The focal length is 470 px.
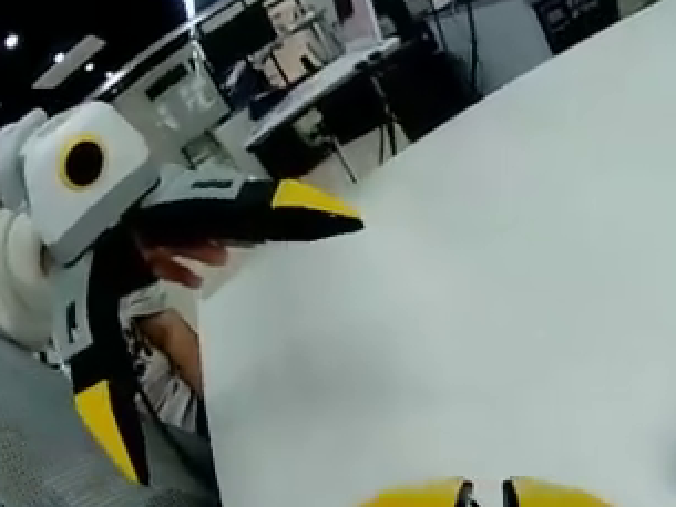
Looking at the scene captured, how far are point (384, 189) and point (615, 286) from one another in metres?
0.318

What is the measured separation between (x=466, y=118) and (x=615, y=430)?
0.466 m

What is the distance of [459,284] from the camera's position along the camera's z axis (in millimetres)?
298

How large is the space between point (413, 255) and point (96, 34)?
5.090 metres

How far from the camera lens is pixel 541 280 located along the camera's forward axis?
25.5cm

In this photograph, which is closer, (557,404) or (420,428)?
(557,404)

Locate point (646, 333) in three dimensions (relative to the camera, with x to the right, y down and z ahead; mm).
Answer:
(141, 38, 183)

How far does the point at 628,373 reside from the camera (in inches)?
6.84

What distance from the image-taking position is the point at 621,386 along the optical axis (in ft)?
0.561

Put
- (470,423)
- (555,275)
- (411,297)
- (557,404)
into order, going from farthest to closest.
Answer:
(411,297) → (555,275) → (470,423) → (557,404)

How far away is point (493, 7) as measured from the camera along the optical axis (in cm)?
181.3

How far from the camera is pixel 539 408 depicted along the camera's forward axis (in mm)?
190

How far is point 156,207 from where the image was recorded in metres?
0.252

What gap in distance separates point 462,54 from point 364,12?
5.751ft

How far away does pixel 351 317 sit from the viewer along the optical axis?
34.3cm

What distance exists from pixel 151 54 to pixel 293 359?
543.6 cm

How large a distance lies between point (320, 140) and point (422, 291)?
3420 mm

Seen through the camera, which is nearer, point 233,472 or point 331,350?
point 233,472

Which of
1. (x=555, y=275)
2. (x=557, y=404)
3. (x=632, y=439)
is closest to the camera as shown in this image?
(x=632, y=439)

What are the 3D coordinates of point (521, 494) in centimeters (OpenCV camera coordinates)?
(3.7, 5.4, 8.8)

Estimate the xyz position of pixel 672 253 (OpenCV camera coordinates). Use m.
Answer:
(0.177, 0.000, 0.206)

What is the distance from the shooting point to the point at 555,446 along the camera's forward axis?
0.560ft

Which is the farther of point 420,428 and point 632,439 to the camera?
point 420,428
